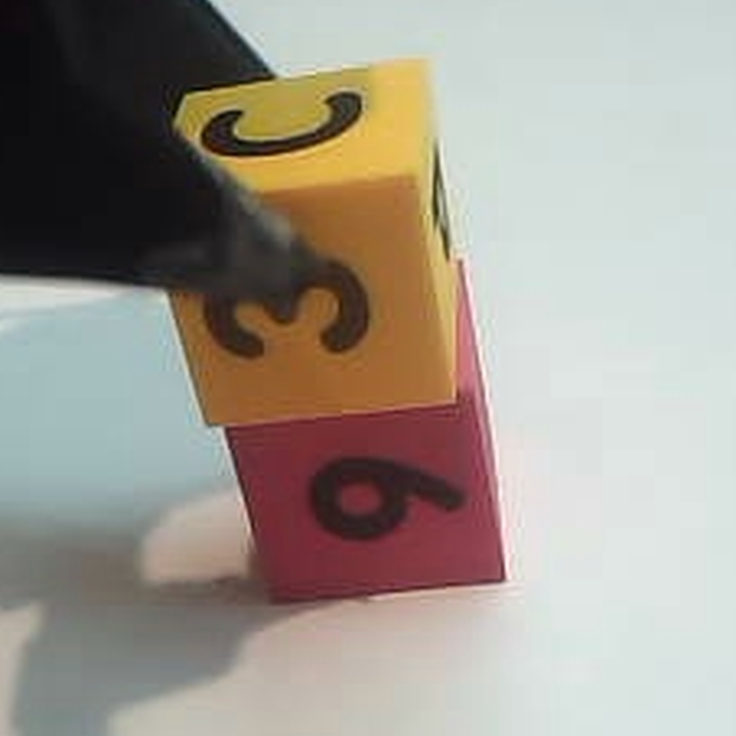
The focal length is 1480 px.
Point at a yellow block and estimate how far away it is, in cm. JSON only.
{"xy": [337, 144], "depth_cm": 26.9}
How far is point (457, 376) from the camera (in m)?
0.284
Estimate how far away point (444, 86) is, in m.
0.525
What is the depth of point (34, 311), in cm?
45.1
